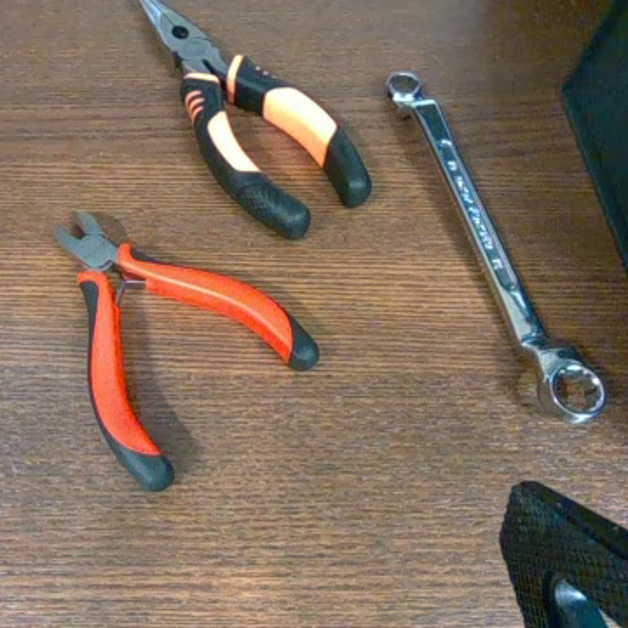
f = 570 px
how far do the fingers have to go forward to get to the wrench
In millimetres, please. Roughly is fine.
92
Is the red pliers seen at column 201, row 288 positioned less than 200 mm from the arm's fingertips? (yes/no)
yes
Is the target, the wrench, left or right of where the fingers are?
right
